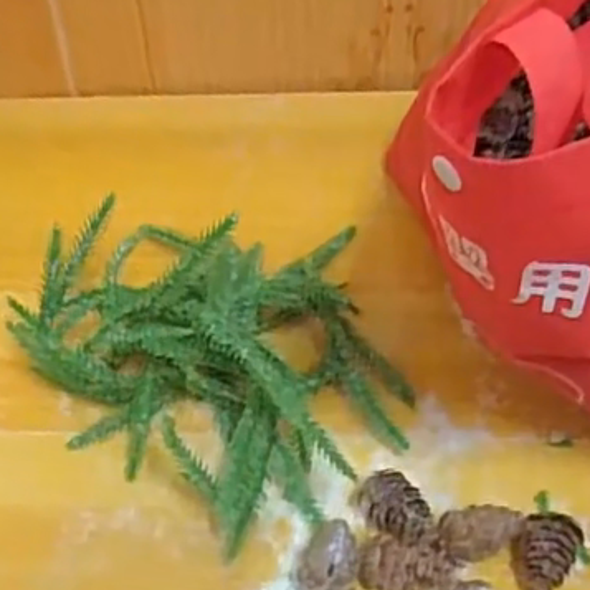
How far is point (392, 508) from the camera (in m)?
0.387
